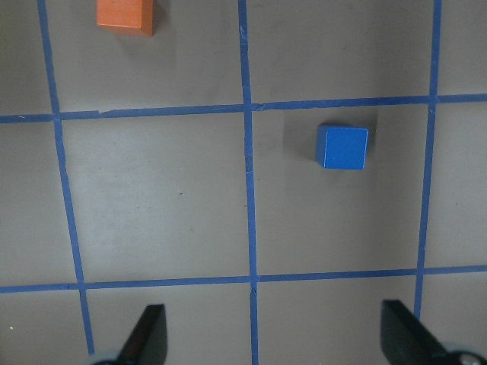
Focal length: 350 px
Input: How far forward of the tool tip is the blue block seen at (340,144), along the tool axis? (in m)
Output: ~0.261 m
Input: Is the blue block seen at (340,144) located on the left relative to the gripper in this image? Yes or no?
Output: no
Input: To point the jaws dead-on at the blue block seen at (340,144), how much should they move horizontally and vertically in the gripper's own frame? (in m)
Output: right by 0.099 m; up by 0.079 m
